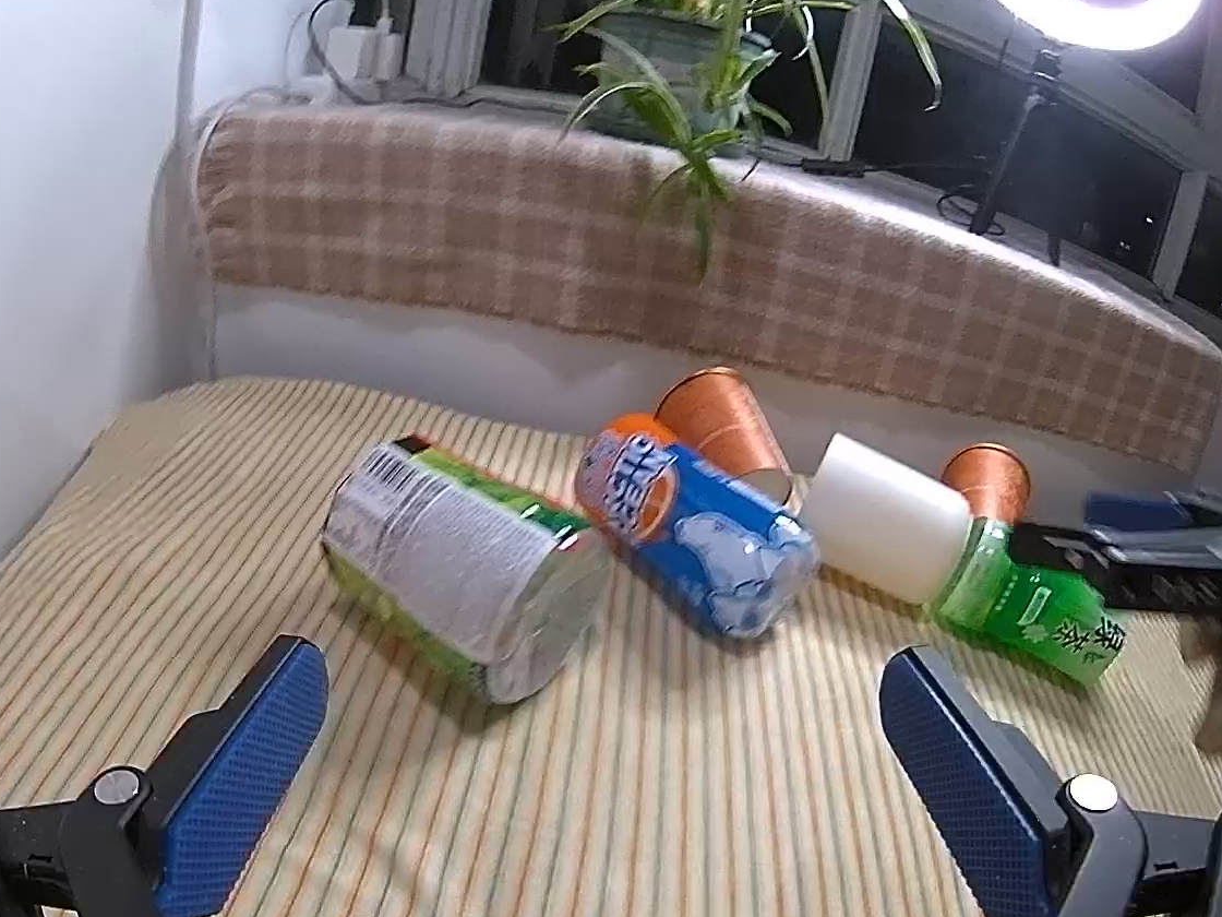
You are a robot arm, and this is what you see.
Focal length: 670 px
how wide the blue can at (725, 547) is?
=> Approximately 2.4 inches.
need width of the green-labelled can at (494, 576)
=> Approximately 2.8 inches.
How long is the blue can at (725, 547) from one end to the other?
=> Approximately 5.1 inches.
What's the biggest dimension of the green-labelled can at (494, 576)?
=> Approximately 4.6 inches.
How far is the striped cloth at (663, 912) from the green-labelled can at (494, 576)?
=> Approximately 5.3 inches.
